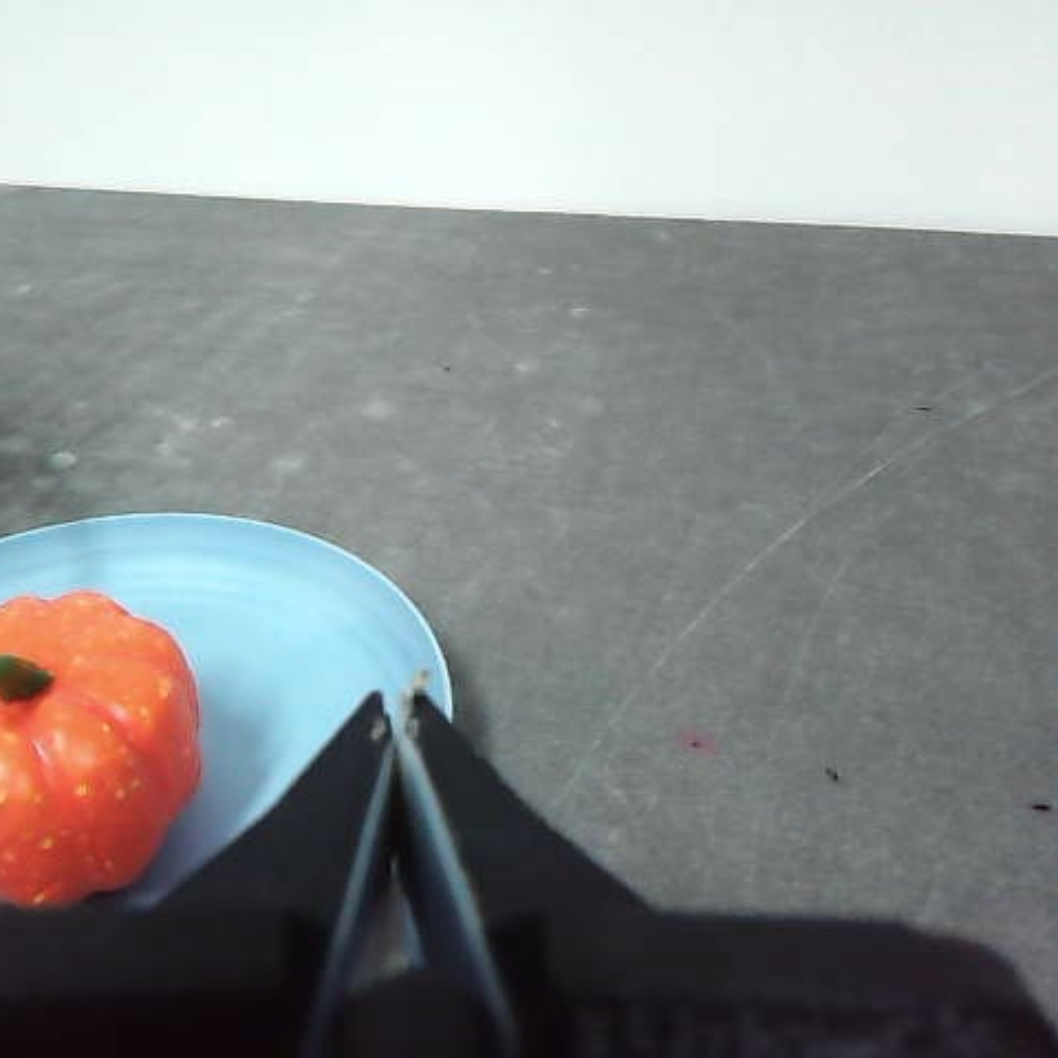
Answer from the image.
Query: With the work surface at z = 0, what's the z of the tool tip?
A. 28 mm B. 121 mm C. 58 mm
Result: B.
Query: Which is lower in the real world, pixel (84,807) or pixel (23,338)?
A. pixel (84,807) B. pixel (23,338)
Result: B.
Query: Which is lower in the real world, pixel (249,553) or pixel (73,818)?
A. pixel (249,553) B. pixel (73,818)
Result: A.
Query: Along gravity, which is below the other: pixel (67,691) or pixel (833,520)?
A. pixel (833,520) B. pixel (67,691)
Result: A.
